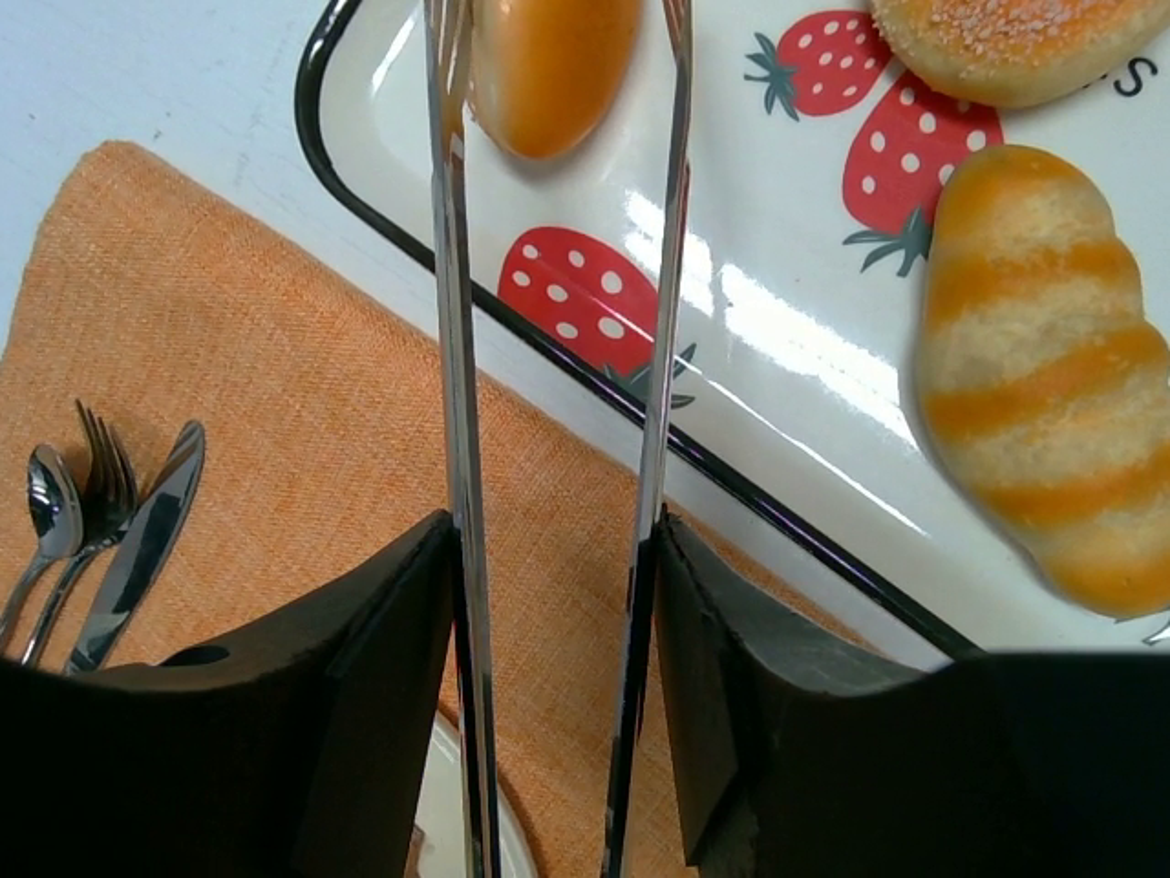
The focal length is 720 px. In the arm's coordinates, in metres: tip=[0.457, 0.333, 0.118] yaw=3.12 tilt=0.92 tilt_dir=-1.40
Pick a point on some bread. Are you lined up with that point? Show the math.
Bread: pixel (1042, 364)
Where the gripper would land if it went straight down: (628, 505)
Error right in the image ≈ 0.110 m
Error up in the image ≈ 0.040 m
Image right, in the arm's axes = (cos(yaw), sin(yaw)) = (cos(3.12), sin(3.12)) = (-1.000, 0.022)
Image up, in the arm's axes = (-sin(yaw), cos(yaw)) = (-0.022, -1.000)
Move = error right · image right + error up · image up = 0.110 · (-1.000, 0.022) + 0.040 · (-0.022, -1.000) = (-0.111, -0.038) m
New position = tip + move = (0.457, 0.333) + (-0.111, -0.038) = (0.346, 0.295) m
Distance to move = √((-0.111)² + (-0.038)²) = 0.117 m
Lined up (within 0.02 m)? 0.117 ≥ 0.02, so no
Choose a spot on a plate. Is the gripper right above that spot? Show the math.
Plate: pixel (441, 796)
Where the gripper would land if it went straight down: (628, 505)
Error right in the image ≈ -0.066 m
Error up in the image ≈ -0.104 m
Image right, in the arm's axes = (cos(yaw), sin(yaw)) = (cos(3.12), sin(3.12)) = (-1.000, 0.022)
Image up, in the arm's axes = (-sin(yaw), cos(yaw)) = (-0.022, -1.000)
Move = error right · image right + error up · image up = -0.066 · (-1.000, 0.022) + (-0.104) · (-0.022, -1.000) = (0.068, 0.103) m
New position = tip + move = (0.457, 0.333) + (0.068, 0.103) = (0.525, 0.436) m
Distance to move = √(0.068² + 0.103²) = 0.123 m
Lined up (within 0.02 m)? 0.123 ≥ 0.02, so no
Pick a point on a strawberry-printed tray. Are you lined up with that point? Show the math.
Strawberry-printed tray: pixel (827, 154)
Where the gripper would land if it went straight down: (628, 505)
Error right in the image ≈ 0.061 m
Error up in the image ≈ 0.111 m
Image right, in the arm's axes = (cos(yaw), sin(yaw)) = (cos(3.12), sin(3.12)) = (-1.000, 0.022)
Image up, in the arm's axes = (-sin(yaw), cos(yaw)) = (-0.022, -1.000)
Move = error right · image right + error up · image up = 0.061 · (-1.000, 0.022) + 0.111 · (-0.022, -1.000) = (-0.063, -0.110) m
New position = tip + move = (0.457, 0.333) + (-0.063, -0.110) = (0.394, 0.223) m
Distance to move = √((-0.063)² + (-0.110)²) = 0.127 m
Lined up (within 0.02 m)? 0.127 ≥ 0.02, so no
